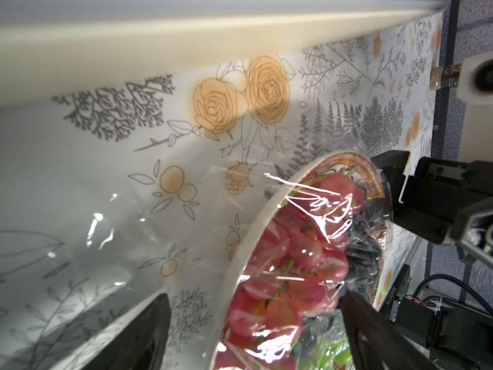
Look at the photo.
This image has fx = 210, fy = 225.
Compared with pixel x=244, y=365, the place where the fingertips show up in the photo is higher.
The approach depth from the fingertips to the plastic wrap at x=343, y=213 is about 3.7 cm.
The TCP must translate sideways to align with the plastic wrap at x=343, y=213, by 5.1 cm to the right.
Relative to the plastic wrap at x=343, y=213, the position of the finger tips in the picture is lower.
